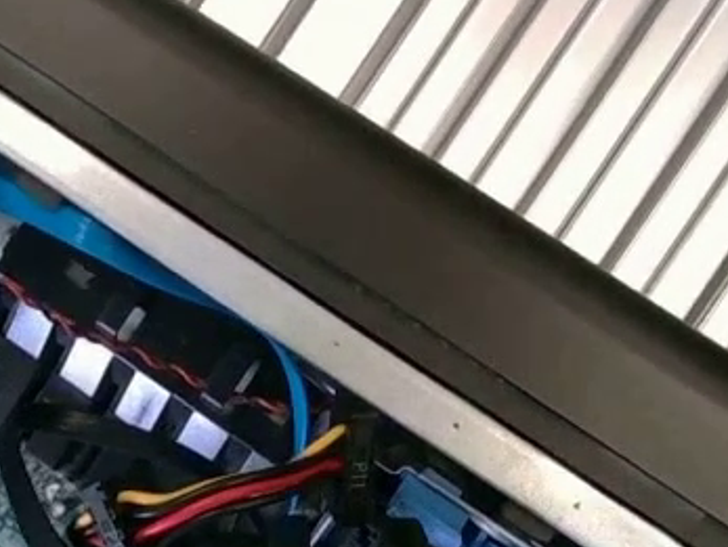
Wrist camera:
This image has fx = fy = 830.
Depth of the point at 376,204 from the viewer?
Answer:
~166 millimetres
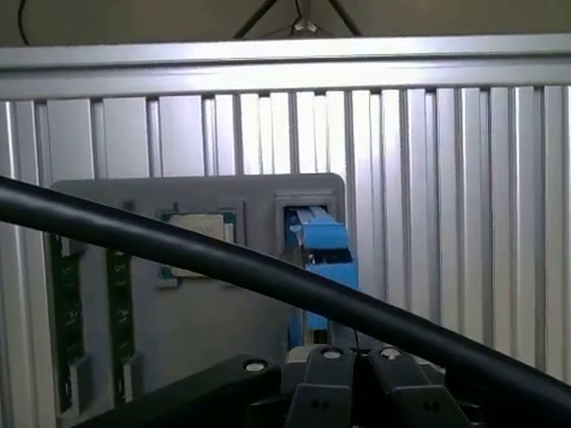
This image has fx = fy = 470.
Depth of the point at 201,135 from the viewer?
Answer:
~340 millimetres
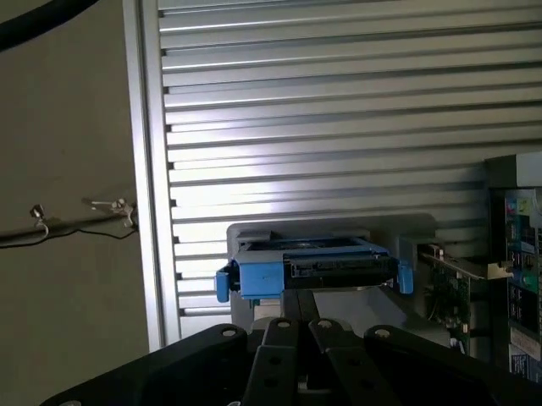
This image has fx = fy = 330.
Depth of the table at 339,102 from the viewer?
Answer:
~350 millimetres
